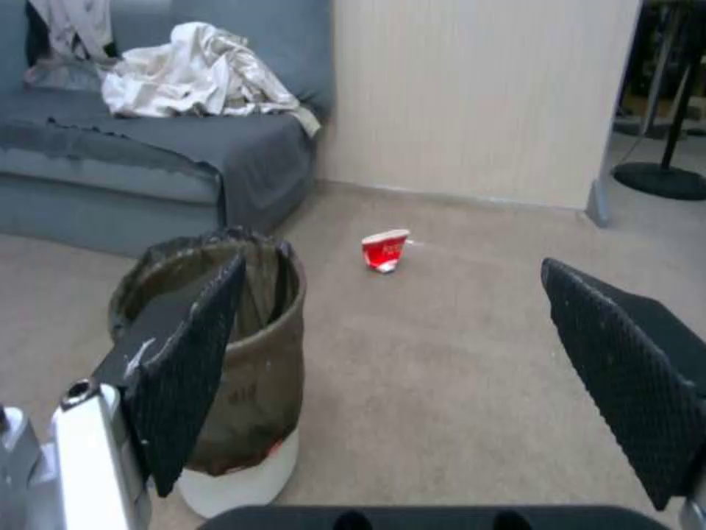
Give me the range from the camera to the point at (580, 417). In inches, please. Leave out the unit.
26.5

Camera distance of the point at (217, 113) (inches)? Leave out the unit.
46.2

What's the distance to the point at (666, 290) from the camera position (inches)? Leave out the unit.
40.5

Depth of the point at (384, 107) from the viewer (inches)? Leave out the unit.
58.5

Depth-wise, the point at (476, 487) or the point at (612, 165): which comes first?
point at (476, 487)

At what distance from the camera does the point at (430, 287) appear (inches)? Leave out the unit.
39.7

